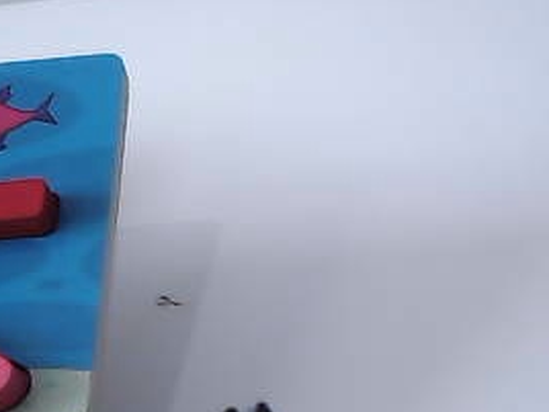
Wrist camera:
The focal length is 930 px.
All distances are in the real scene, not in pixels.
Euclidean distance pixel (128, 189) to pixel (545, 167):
0.161 metres.
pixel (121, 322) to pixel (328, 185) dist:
0.098 metres.
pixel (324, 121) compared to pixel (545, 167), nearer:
Pixel (545, 167).
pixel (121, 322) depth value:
0.304 metres.
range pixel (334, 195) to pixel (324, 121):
0.058 metres.
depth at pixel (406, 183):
0.348 metres.
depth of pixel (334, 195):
0.347 metres.
